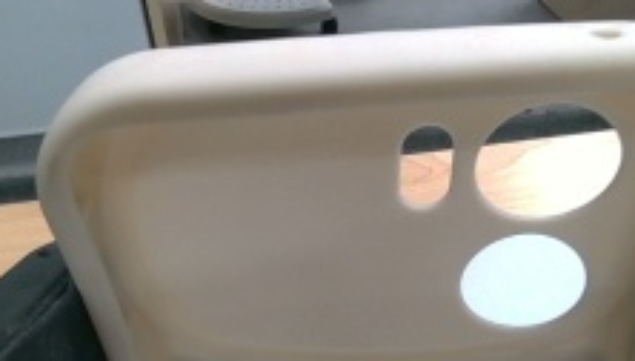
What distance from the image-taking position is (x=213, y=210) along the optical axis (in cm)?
7.4

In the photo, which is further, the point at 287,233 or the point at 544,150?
the point at 544,150

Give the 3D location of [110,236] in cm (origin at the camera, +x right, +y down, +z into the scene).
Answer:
(-2.5, 0.7, 7.3)

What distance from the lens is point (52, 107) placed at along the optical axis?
133.5 centimetres

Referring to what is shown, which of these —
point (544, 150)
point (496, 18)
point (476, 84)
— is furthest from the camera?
point (496, 18)

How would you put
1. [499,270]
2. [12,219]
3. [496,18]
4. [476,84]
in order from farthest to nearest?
[496,18], [12,219], [499,270], [476,84]

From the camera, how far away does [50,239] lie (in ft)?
1.09

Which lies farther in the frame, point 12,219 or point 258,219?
point 12,219

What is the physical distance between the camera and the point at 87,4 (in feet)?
3.99

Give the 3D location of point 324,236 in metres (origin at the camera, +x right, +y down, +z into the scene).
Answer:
(0.001, 0.007, 0.076)

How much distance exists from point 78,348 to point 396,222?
4.3 cm

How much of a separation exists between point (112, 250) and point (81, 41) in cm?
129.6

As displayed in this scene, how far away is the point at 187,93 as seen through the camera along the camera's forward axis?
0.201 feet

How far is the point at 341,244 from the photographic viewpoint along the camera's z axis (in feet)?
0.25

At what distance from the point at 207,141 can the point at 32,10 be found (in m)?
1.29

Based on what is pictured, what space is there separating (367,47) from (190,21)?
1886 mm

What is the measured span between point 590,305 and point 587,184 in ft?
1.01

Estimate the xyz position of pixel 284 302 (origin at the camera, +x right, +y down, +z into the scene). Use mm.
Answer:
(-4, 16, 81)

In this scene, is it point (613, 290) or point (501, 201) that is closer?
point (613, 290)

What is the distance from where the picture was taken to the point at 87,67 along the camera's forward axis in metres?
1.29

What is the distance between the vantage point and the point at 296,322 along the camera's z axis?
0.08 meters

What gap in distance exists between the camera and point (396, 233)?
7.6cm
